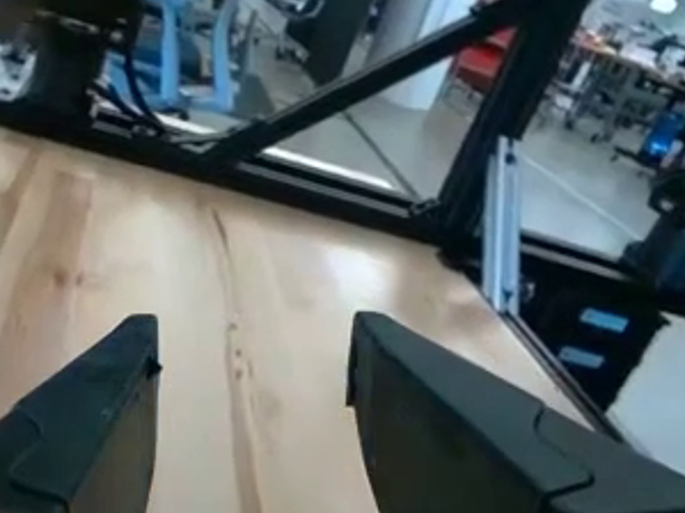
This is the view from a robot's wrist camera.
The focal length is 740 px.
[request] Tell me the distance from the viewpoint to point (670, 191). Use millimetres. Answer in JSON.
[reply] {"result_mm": 783}
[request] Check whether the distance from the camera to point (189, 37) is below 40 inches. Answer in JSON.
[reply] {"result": false}
